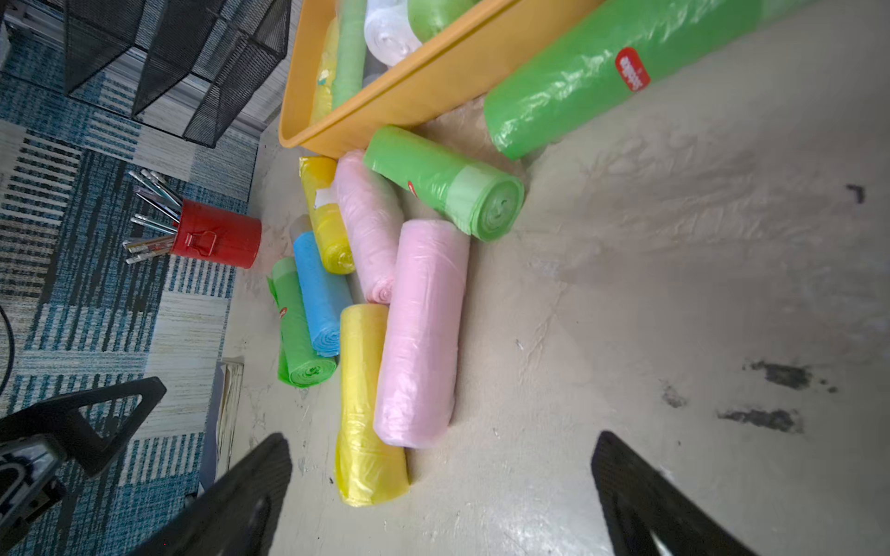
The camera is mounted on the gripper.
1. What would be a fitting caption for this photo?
Colourful plastic rolls lie on a worn surface beside a bin holding more of them.
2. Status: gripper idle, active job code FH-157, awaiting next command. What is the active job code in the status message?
The active job code is FH-157.
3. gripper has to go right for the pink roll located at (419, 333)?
No
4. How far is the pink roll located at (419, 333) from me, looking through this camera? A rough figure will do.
Approx. 20 cm
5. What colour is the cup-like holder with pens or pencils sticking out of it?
The holder is red.
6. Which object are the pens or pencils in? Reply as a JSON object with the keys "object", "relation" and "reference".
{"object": "pens or pencils", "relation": "in", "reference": "red cup-like holder"}
